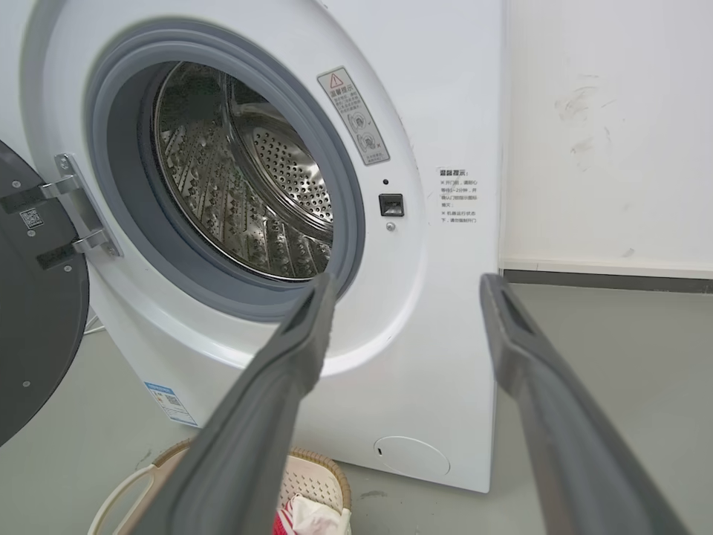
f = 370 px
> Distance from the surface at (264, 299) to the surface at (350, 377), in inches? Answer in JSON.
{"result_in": 6.2}
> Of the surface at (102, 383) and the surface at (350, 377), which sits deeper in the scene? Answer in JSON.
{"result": "surface at (102, 383)"}
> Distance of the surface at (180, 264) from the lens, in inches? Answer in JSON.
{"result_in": 20.7}
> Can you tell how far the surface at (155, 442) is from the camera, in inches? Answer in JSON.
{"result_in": 30.1}
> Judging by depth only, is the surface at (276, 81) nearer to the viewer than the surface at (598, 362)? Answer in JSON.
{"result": true}
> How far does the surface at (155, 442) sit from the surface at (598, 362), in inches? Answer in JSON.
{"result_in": 35.9}
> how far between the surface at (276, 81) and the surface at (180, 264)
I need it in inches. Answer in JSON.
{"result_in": 12.2}
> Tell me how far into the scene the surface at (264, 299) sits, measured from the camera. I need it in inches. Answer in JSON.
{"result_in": 20.1}
